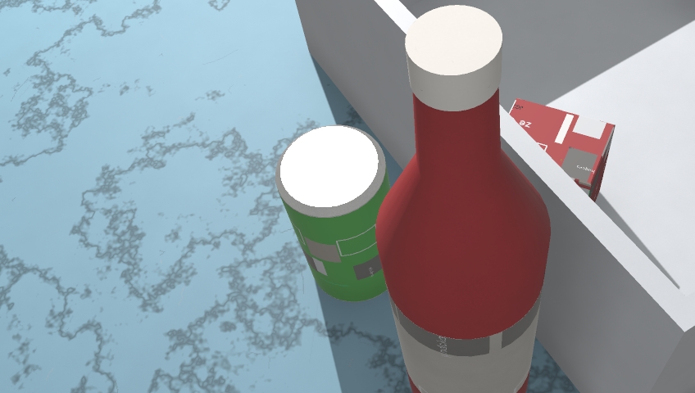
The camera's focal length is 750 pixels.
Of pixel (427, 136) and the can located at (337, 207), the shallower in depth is pixel (427, 136).
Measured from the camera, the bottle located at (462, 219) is 282 mm away.
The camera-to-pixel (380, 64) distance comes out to 488 mm.
